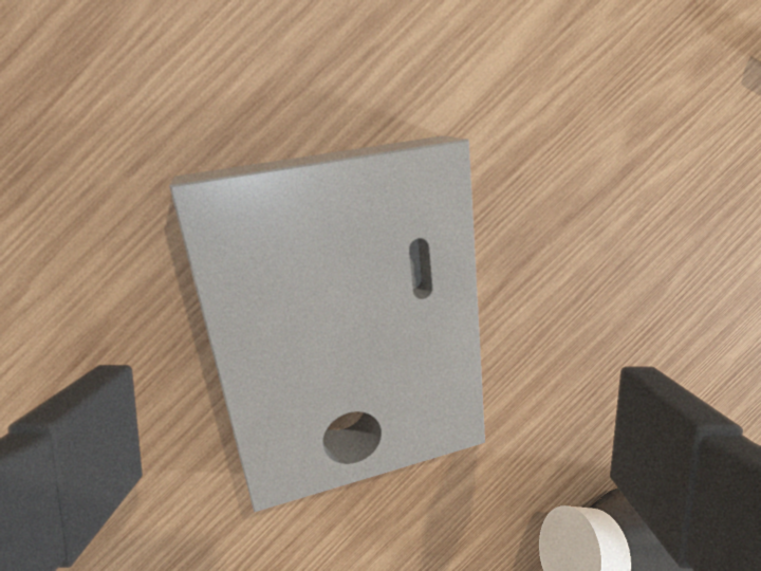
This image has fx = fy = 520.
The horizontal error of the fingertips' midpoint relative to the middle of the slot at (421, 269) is 1.3 inches.
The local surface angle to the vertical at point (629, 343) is 90°.
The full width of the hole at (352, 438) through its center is 0.7 inches.
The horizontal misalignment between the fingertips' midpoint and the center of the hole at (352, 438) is 1.0 inches.
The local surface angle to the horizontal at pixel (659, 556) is 49°.
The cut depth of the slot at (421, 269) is 0.3 inches.
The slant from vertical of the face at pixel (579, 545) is 0°.
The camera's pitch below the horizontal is 65°.
